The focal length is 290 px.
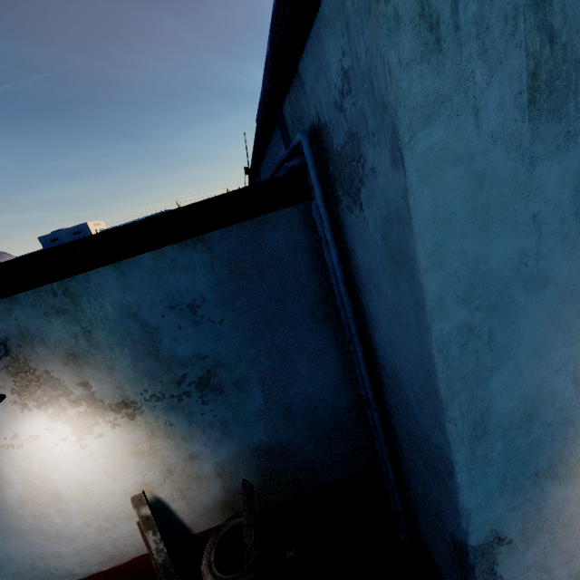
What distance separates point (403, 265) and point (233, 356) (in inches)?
80.5

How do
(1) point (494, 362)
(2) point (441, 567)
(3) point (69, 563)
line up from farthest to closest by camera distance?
(3) point (69, 563) → (2) point (441, 567) → (1) point (494, 362)

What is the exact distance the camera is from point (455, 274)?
119cm

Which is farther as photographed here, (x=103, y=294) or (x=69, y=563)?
(x=69, y=563)

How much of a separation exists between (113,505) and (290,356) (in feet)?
8.16

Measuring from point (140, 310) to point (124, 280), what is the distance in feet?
0.97

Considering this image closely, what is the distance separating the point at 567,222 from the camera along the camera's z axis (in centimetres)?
121

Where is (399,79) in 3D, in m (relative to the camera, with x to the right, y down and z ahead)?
(0.36, -0.70, 0.97)

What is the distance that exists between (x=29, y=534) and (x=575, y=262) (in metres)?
5.10

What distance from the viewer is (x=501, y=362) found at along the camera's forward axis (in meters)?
1.34

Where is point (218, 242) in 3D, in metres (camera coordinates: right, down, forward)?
(-0.63, -0.42, 2.56)

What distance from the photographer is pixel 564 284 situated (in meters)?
1.28

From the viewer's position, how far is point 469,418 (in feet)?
4.60

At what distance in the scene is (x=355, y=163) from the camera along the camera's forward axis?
1.44 meters

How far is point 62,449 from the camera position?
9.33 ft

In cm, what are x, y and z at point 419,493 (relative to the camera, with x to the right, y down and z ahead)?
(103, 163, 232)

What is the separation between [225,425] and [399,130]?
3037mm

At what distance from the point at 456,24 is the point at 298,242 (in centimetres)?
183

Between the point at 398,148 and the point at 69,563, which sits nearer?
the point at 398,148

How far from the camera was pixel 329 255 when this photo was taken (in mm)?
2162

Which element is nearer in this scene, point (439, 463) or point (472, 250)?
point (472, 250)

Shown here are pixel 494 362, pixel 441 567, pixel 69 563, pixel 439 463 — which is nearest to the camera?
pixel 494 362

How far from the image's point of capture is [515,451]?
1.51m
